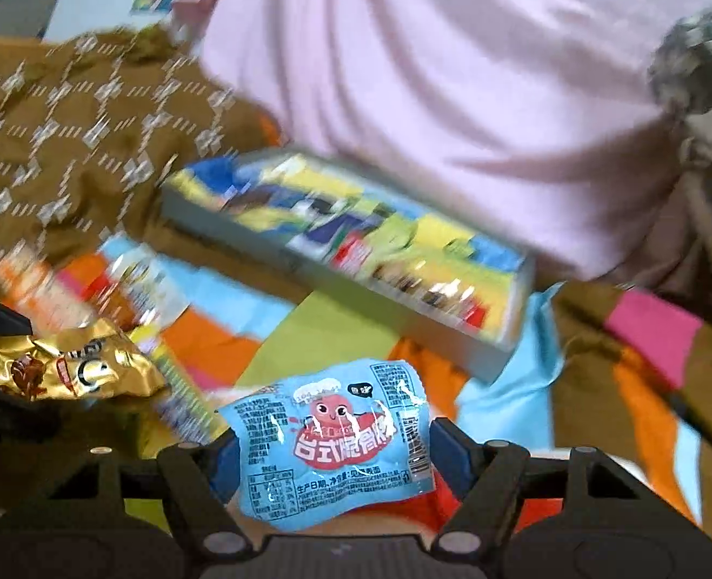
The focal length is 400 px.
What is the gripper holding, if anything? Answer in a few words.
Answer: A light blue snack packet
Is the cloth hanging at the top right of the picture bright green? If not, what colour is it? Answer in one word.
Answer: Pink
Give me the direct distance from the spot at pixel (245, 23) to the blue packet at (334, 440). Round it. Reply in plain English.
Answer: Best guess: 66 cm.
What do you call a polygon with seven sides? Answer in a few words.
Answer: A heptagon
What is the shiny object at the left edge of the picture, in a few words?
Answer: A gold foil wrapper
